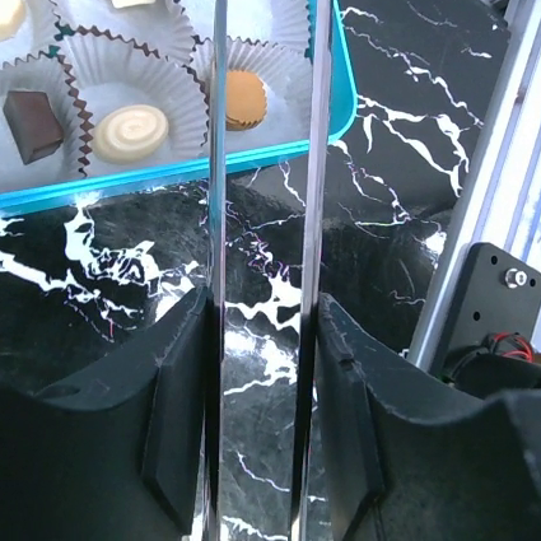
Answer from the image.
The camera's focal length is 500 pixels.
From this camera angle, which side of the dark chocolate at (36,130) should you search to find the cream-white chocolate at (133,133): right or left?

right

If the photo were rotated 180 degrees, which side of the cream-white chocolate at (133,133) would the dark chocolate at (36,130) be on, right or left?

right

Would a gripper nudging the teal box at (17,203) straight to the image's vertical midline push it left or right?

right

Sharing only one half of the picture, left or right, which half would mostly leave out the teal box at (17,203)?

right

